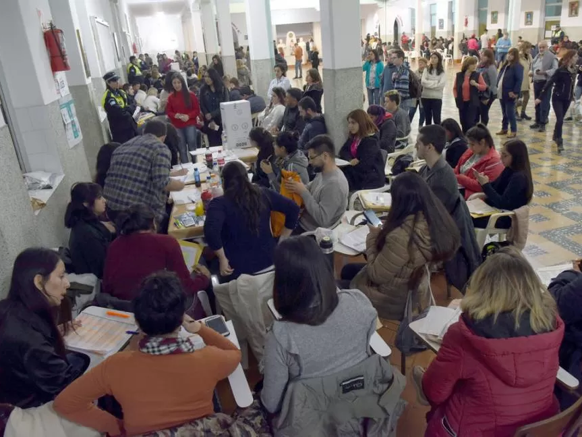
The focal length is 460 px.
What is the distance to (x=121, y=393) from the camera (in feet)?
5.59

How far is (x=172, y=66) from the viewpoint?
17.7 meters

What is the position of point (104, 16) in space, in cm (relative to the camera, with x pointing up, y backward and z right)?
(525, -1195, -485)

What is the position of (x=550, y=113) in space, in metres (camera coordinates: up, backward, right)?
(2.36, -10.10, 5.83)

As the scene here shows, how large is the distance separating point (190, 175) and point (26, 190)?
192 cm

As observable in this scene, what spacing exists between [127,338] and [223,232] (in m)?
1.00

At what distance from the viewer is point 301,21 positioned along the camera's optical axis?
84.6 feet

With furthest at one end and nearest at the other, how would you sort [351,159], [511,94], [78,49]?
[511,94], [78,49], [351,159]

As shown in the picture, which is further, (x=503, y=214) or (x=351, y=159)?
(x=351, y=159)

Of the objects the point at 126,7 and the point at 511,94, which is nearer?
the point at 511,94

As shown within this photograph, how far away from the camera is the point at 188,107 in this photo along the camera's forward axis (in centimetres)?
692

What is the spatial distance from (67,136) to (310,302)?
3.81 metres

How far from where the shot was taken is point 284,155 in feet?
14.1

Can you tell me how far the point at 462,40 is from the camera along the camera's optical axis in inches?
795

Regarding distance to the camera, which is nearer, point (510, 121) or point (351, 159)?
point (351, 159)

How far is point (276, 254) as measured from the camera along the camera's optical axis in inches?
75.0

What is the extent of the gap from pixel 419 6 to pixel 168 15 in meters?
17.1

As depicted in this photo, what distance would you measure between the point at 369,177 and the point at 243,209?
2041 millimetres

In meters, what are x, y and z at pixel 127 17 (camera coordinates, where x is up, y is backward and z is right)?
(9.13, -20.85, -7.44)

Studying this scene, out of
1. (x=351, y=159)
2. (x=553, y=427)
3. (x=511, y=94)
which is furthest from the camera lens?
(x=511, y=94)

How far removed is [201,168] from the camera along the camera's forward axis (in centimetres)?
517

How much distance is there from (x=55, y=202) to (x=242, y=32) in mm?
22234

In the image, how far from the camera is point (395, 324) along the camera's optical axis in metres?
3.30
